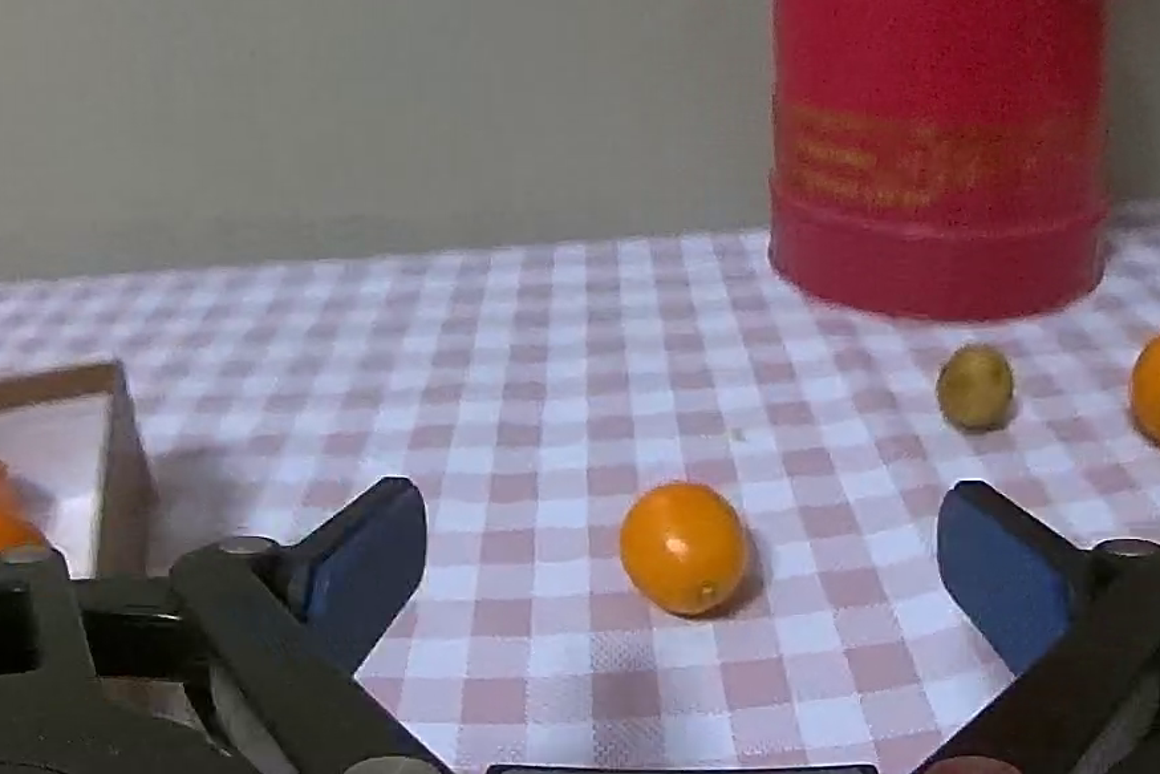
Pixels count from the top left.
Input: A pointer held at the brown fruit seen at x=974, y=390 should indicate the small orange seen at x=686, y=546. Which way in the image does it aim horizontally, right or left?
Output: left
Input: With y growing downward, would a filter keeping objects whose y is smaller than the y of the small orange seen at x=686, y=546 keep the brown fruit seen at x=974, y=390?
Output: yes
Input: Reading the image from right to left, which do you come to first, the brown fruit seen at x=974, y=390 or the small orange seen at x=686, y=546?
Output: the brown fruit
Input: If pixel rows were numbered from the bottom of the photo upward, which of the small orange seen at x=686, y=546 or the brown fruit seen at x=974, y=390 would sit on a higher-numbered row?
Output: the brown fruit
